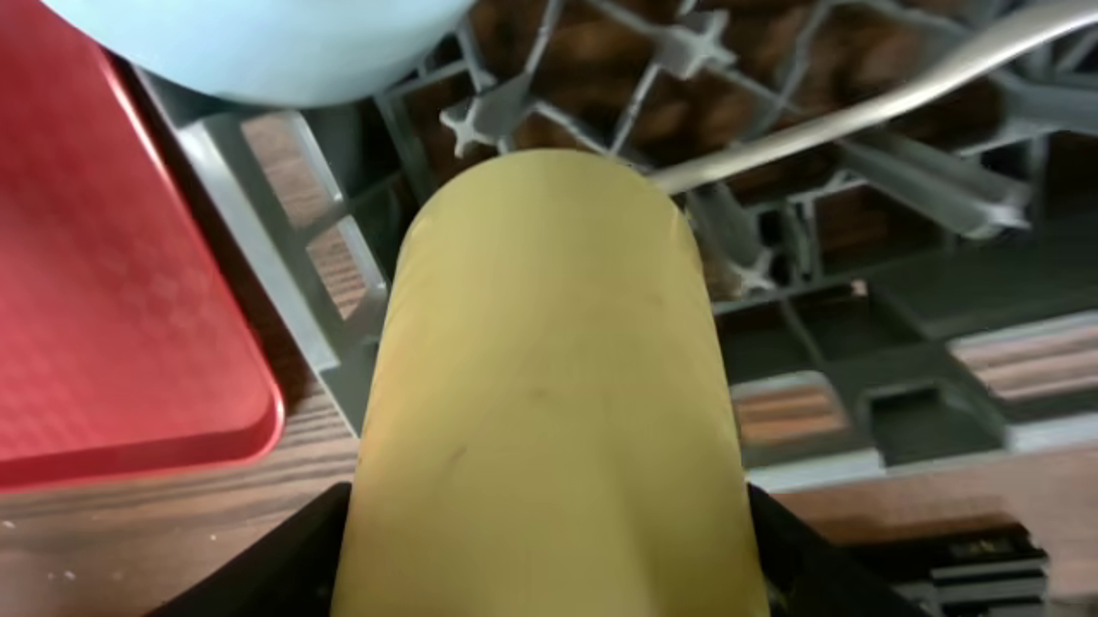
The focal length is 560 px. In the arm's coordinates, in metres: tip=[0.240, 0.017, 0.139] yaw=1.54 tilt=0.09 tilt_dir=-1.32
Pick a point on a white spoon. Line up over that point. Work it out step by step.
White spoon: at (892, 100)
Where the gripper would land: (576, 238)
Offset right in the image: about 0.084 m
Offset up in the image: about 0.059 m
Image right, in the arm's axes = (cos(yaw), sin(yaw)) = (cos(1.54), sin(1.54)) = (0.031, 1.000)
Image up, in the arm's axes = (-sin(yaw), cos(yaw)) = (-1.000, 0.031)
Move = offset right * image right + offset up * image up = 0.084 * (0.031, 1.000) + 0.059 * (-1.000, 0.031) = (-0.056, 0.086) m
New position = tip + move = (0.240, 0.017) + (-0.056, 0.086) = (0.184, 0.103) m
Distance to move = sqrt((-0.056)^2 + 0.086^2) = 0.103 m
Lined up before the move (within 0.02 m)? 0.103 >= 0.02, so no
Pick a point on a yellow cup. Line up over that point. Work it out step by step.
Yellow cup: at (549, 343)
Where the gripper would land: (576, 238)
Offset right in the image: about 0.001 m
Offset up in the image: about 0.033 m (measured in the arm's xy plane; from this camera angle, the point appears below the landing spot)
Image right, in the arm's axes = (cos(yaw), sin(yaw)) = (cos(1.54), sin(1.54)) = (0.031, 1.000)
Image up, in the arm's axes = (-sin(yaw), cos(yaw)) = (-1.000, 0.031)
Move = offset right * image right + offset up * image up = 0.001 * (0.031, 1.000) + 0.033 * (-1.000, 0.031) = (-0.033, 0.002) m
New position = tip + move = (0.240, 0.017) + (-0.033, 0.002) = (0.207, 0.019) m
Distance to move = sqrt((-0.033)^2 + 0.002^2) = 0.033 m
Lined up before the move (within 0.02 m)? 0.033 >= 0.02, so no
